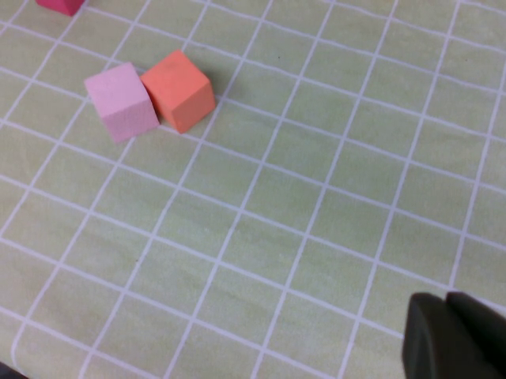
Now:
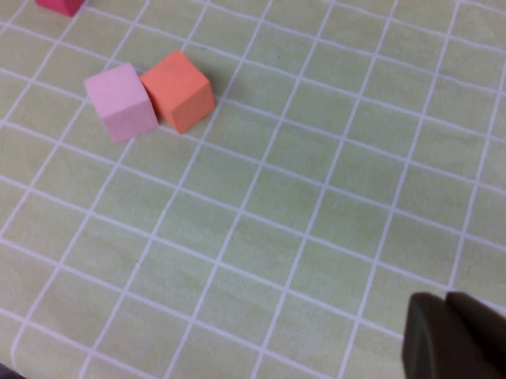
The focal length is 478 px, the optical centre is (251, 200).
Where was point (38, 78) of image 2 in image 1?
[38, 78]
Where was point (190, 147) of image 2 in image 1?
[191, 146]
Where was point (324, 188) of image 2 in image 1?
[324, 187]
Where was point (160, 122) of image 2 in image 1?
[160, 122]
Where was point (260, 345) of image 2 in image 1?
[261, 344]
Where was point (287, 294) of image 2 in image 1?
[287, 293]
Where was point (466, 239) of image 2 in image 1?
[466, 239]
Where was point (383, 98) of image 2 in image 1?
[383, 98]
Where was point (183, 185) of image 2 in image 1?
[183, 185]
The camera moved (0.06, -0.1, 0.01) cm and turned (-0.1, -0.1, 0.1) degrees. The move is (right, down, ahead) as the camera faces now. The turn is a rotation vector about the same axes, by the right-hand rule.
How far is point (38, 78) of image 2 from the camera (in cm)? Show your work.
Same point in image 1: (38, 78)
Lens distortion: small
Without the rotation = (38, 78) rotated by (0.1, 0.1, -0.1) degrees = (39, 78)
Shift in x = 39 - 38 = 1 px, too small to triangulate
Depth by eye ~ 37.1 cm
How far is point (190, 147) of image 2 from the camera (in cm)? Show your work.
Same point in image 1: (191, 146)
Lens distortion: small
Without the rotation = (191, 146) rotated by (0.1, 0.1, -0.1) degrees = (192, 145)
Shift in x = 192 - 190 = 2 px, too small to triangulate
Depth by eye ~ 34.8 cm
